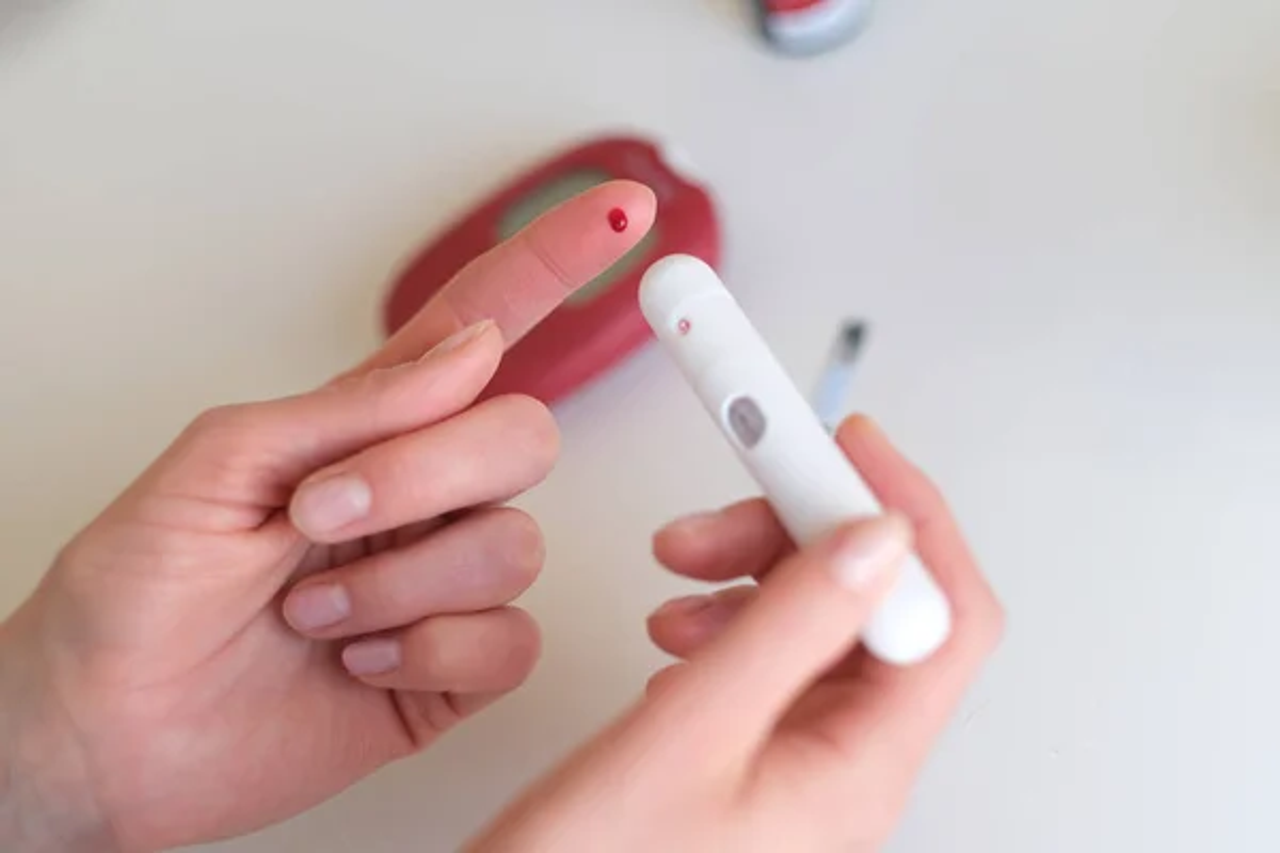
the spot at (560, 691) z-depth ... 0.501 meters
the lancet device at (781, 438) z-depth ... 0.394 meters
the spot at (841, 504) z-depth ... 0.393 meters
